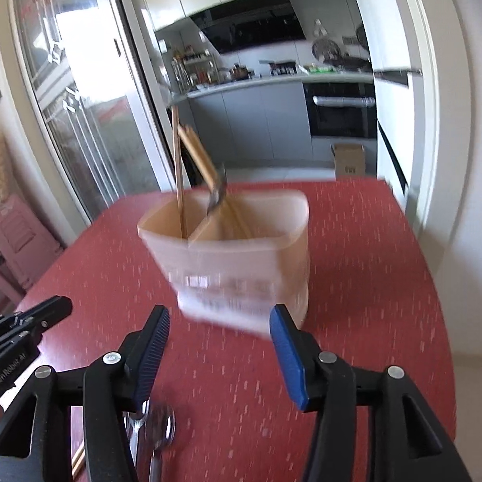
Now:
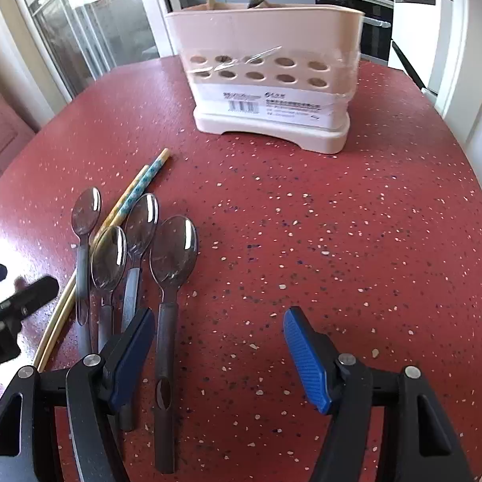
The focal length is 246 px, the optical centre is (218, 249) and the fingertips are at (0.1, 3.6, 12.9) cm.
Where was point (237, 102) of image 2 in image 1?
[207, 301]
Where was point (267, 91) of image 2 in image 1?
[227, 298]
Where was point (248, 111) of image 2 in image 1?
[216, 308]
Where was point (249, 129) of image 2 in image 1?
[219, 322]
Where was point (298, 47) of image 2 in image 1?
[245, 274]
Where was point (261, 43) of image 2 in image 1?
[215, 270]
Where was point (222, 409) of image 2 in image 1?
out of view
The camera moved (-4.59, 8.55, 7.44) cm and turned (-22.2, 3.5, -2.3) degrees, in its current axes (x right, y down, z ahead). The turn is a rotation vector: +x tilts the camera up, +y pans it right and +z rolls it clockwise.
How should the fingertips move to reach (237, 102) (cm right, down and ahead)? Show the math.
Same point in image 1: (207, 301)
Lens distortion: too large to triangulate
Estimated depth ≈ 19.1 cm
Right of the camera ≈ 1.6 cm
Down from the camera ≈ -13.2 cm
From the fingertips = (right, down, depth) - fingertips = (1.6, -13.2, 19.1) - (0.1, 3.6, 12.9) = (1.5, -16.8, 6.2) cm
Would closing now pinch that exact spot? no
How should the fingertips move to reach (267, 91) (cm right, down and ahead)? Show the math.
Same point in image 1: (227, 298)
Lens distortion: too large to triangulate
Estimated depth ≈ 16.8 cm
Right of the camera ≈ 4.0 cm
Down from the camera ≈ -13.0 cm
From the fingertips = (right, down, depth) - fingertips = (4.0, -13.0, 16.8) - (0.1, 3.6, 12.9) = (3.9, -16.6, 3.9) cm
Would closing now pinch that exact spot? no
